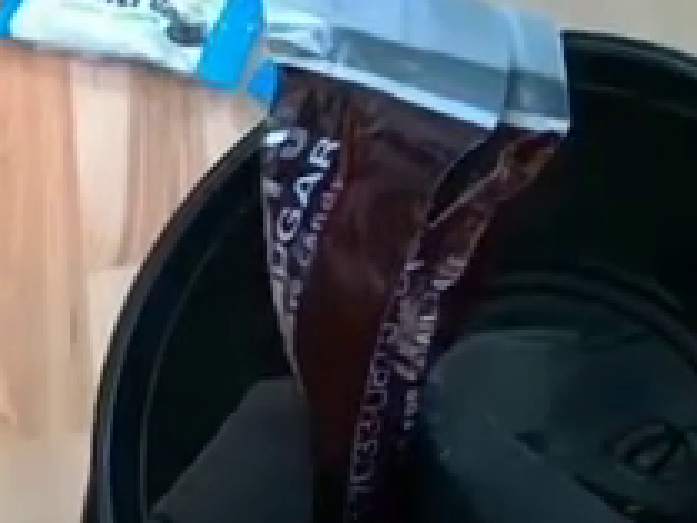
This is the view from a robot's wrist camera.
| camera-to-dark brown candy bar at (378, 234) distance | 8.9 centimetres |
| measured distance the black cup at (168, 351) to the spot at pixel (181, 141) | 13.9 centimetres |
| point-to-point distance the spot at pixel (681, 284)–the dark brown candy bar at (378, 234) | 20.0 centimetres |
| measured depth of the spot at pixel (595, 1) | 32.0 centimetres |
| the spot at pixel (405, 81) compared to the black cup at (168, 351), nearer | the spot at pixel (405, 81) |
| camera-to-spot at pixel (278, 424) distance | 9.4 centimetres |
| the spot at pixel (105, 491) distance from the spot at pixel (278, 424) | 11.0 centimetres |
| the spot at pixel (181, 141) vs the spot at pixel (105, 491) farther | the spot at pixel (181, 141) |
